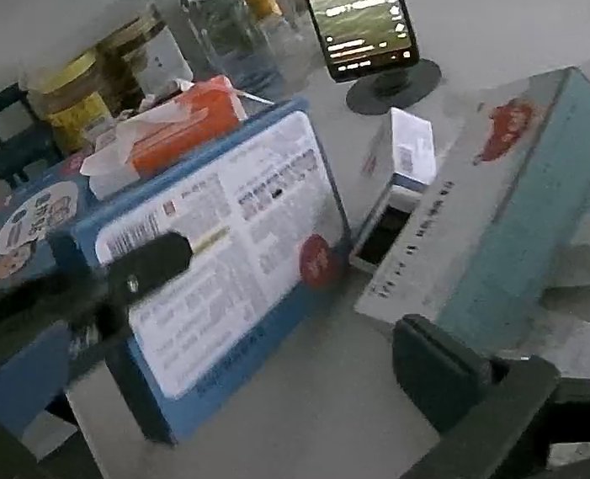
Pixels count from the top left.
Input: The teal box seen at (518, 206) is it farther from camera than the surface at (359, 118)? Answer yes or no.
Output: no
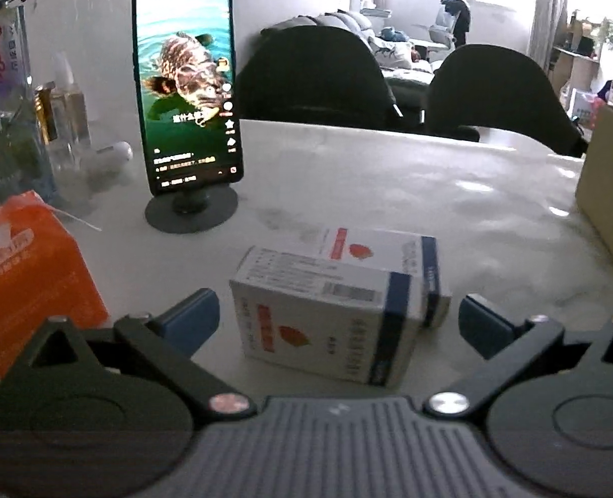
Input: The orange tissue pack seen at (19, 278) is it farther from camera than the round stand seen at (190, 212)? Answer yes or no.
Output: no
